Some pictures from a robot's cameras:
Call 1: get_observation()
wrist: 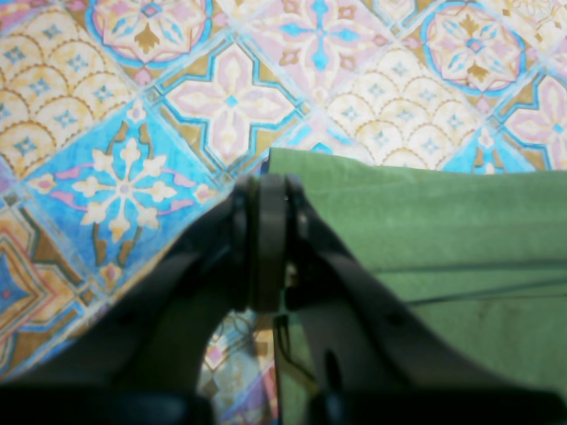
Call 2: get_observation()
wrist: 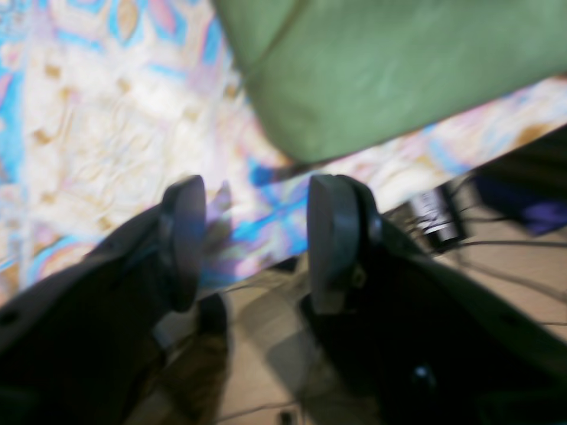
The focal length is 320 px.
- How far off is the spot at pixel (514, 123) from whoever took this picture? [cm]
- Its depth is about 15.4 cm.
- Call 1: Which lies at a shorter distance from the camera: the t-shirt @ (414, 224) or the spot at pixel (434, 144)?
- The t-shirt @ (414, 224) is nearer.
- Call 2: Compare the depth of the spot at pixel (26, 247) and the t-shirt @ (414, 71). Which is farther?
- The farther one is the spot at pixel (26, 247).
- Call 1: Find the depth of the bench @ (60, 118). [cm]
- Maybe 19.8 cm.
